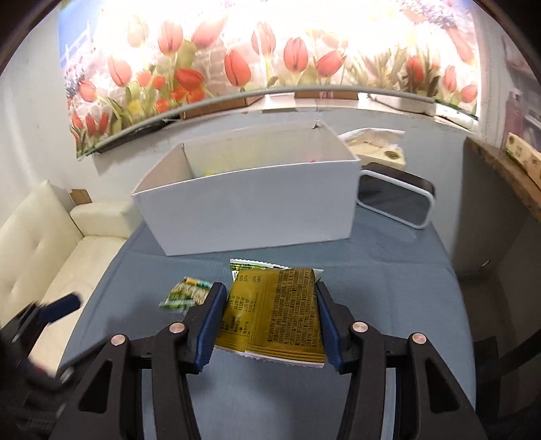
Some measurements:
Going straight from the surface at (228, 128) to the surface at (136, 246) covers 38.8 centimeters.
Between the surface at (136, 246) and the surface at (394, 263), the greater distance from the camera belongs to the surface at (136, 246).
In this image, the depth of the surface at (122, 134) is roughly 49.3 centimeters.
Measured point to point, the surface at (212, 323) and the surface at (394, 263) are 24.6 centimeters apart.
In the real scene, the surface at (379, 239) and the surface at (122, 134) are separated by 74.5 centimeters, point to point.
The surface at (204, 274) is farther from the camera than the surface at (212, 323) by 18.8 centimeters.
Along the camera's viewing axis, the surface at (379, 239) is 27.1 centimeters out.
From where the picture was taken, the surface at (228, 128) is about 51.6 centimeters away.
